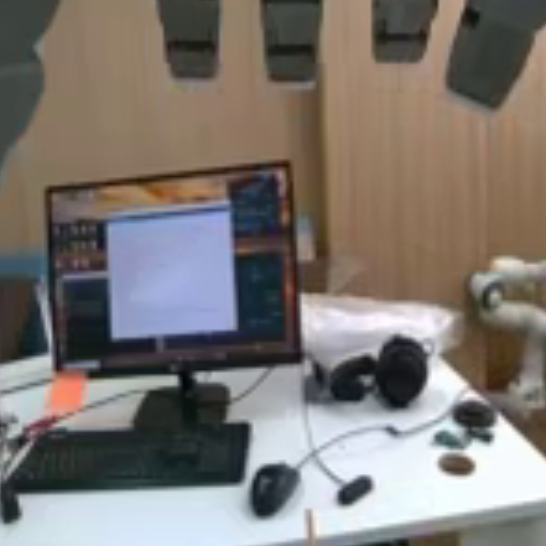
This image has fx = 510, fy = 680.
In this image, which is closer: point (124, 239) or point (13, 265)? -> point (124, 239)
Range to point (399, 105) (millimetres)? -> 2529 millimeters
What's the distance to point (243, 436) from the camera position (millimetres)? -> 975 millimeters
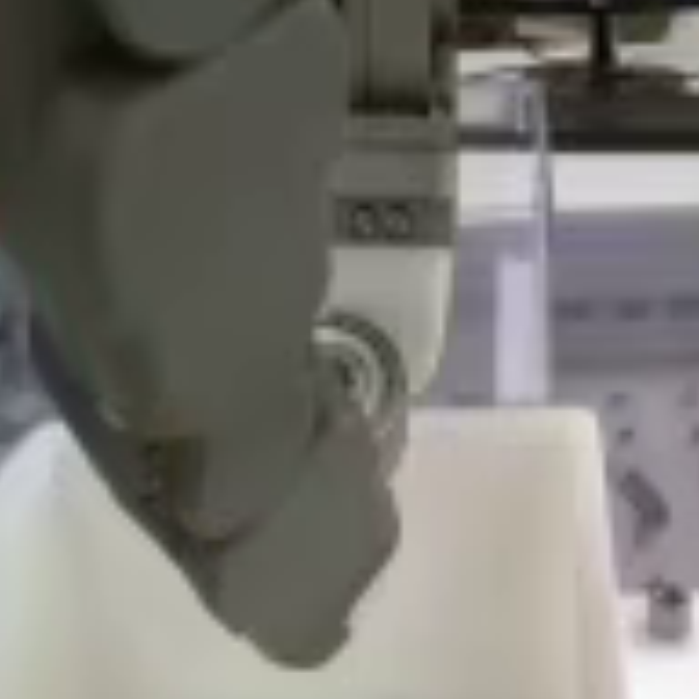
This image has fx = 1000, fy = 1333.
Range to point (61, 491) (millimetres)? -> 218 millimeters
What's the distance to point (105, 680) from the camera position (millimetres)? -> 225 millimeters
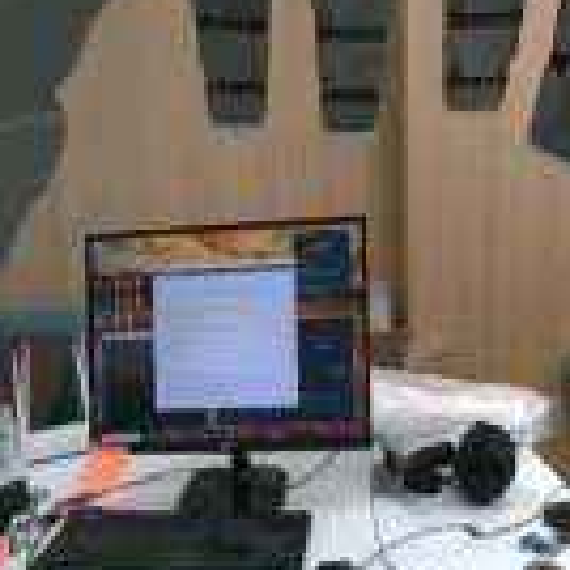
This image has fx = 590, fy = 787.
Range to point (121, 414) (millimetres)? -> 1111 millimeters
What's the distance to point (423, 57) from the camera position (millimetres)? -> 2439 millimeters
